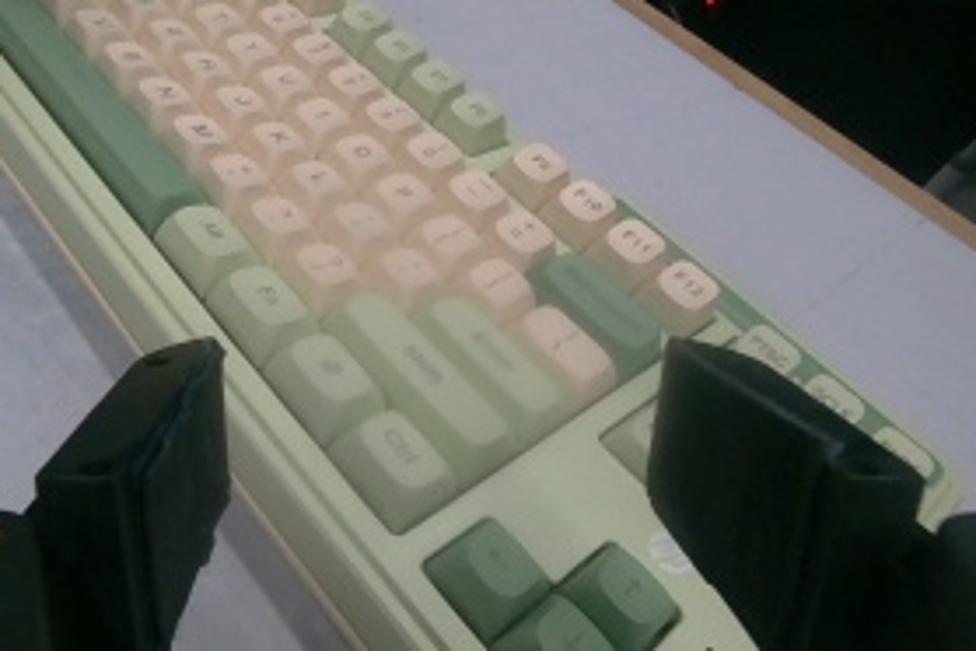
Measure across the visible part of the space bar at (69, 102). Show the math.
Actual span ≈ 1.6 cm
Edge pixels: (54, 116), (99, 78)
Span in the image = √((99 - 54)² + (116 - 78)²) = 59 px
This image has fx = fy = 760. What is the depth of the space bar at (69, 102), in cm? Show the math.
Depth = focal length × actual span / span in the image = 760 × 1.6 / 59 = 20.6 cm
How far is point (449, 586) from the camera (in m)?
0.14
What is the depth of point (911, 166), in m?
1.45
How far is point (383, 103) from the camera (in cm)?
23.0
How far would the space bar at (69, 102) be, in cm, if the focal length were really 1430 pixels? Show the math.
Depth = focal length × actual span / span in the image = 1430 × 1.6 / 59 = 38.8 cm
